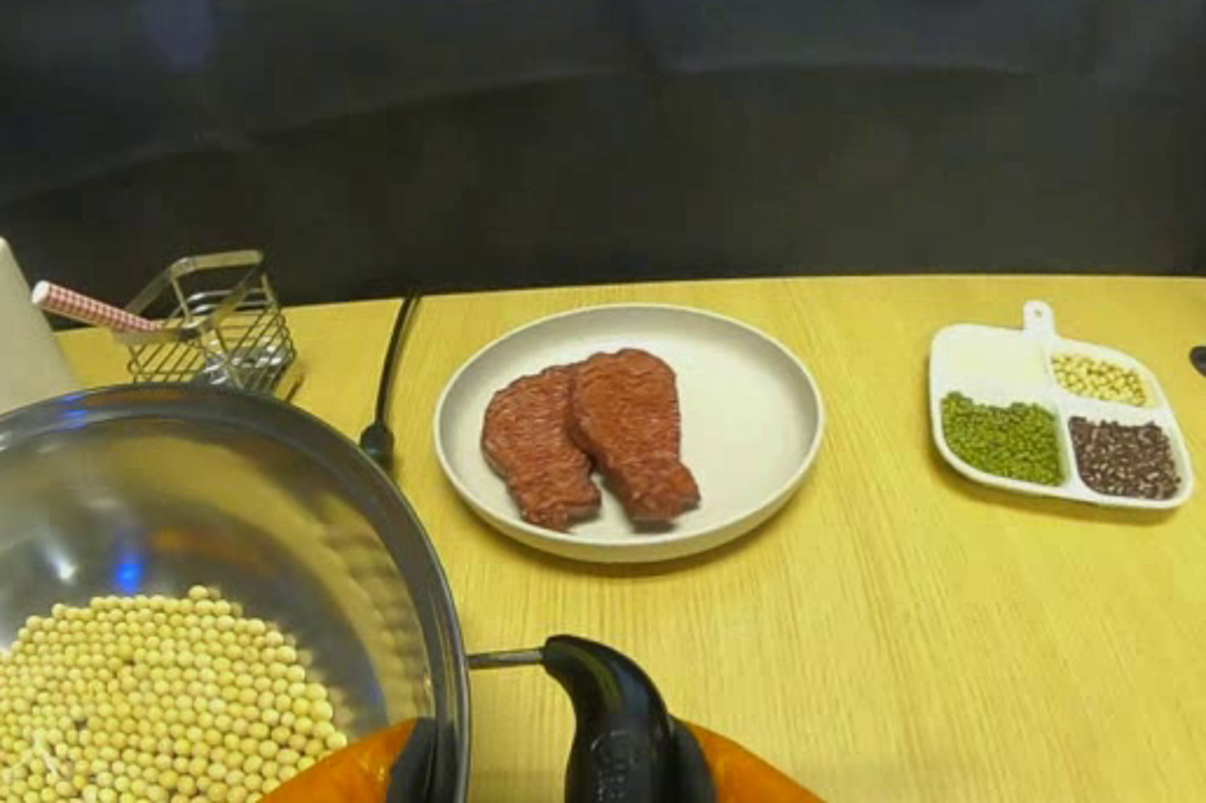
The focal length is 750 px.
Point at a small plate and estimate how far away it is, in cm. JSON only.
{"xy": [750, 392], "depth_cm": 42.8}
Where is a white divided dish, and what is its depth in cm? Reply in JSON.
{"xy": [989, 364], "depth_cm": 41.3}
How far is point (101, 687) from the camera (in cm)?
20.2
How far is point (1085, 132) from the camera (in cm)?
45.2
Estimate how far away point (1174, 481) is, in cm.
30.2
